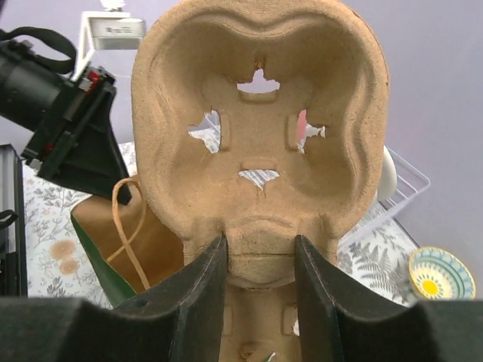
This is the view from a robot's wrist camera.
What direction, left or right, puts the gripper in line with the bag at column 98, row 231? Left
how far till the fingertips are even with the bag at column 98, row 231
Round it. 10 cm
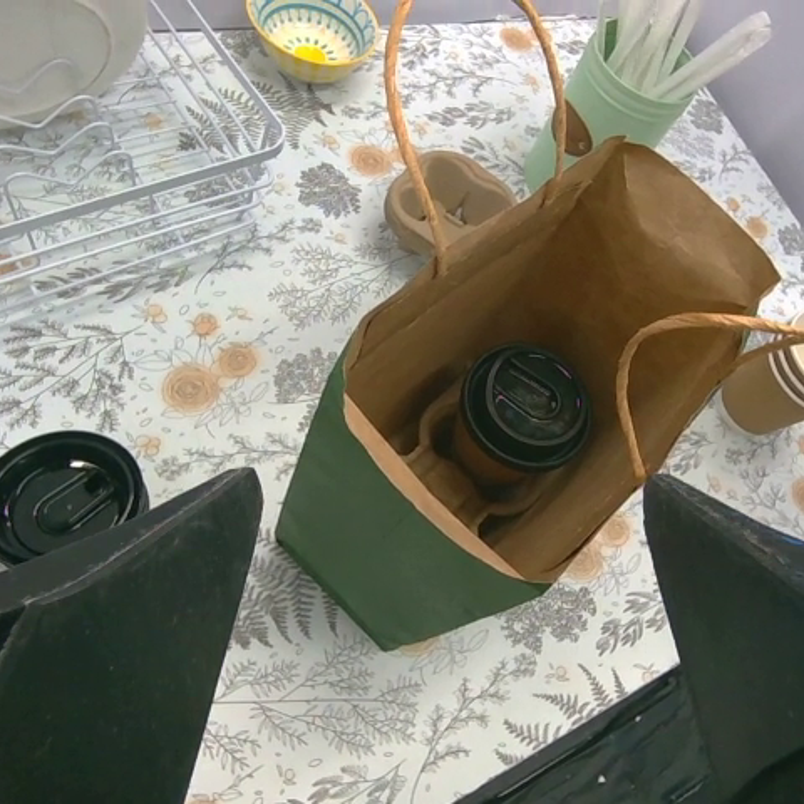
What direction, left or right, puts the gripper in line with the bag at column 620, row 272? Right
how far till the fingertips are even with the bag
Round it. 22 cm
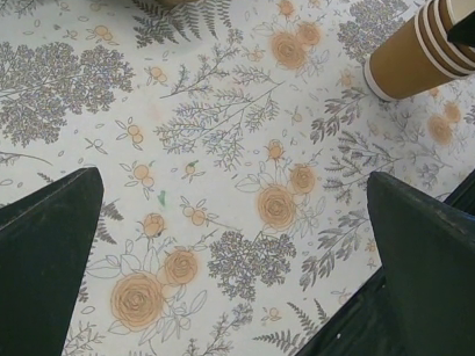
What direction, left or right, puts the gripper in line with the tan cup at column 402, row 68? Right
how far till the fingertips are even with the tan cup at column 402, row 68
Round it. 27 cm
